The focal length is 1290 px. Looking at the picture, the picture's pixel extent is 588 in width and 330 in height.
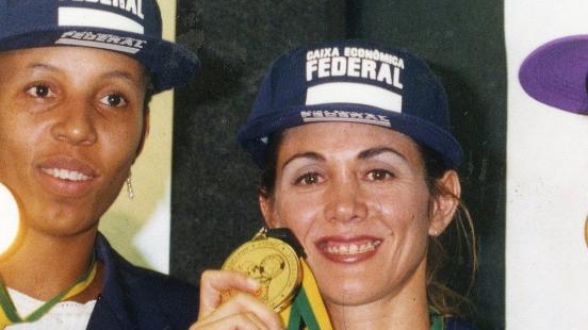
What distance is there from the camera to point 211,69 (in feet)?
11.6

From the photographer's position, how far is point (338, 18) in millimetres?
3522

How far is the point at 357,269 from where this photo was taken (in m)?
2.73

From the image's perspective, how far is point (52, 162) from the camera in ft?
9.45

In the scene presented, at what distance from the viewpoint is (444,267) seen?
3382 millimetres

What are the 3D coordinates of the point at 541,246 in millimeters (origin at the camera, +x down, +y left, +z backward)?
(203, -619, -3196)

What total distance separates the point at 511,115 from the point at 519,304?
0.49m

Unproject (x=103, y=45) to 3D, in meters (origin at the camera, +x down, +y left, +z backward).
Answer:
(-0.27, 0.42, -2.91)

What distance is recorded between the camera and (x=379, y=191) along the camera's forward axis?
2.75 metres

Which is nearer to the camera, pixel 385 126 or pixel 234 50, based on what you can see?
pixel 385 126

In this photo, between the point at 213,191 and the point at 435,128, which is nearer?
the point at 435,128

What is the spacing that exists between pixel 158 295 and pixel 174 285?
0.07 m

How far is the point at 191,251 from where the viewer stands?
3.49 meters

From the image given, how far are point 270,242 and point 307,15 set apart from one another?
101cm

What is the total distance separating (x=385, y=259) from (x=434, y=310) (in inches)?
9.3

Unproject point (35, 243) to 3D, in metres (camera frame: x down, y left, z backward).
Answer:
(0.18, 0.58, -2.94)

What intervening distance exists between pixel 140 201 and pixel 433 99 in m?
1.03

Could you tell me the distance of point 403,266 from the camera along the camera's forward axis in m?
2.78

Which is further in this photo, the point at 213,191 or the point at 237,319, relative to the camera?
the point at 213,191

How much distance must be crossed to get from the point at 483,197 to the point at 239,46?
79 centimetres

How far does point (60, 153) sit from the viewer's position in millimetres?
2875
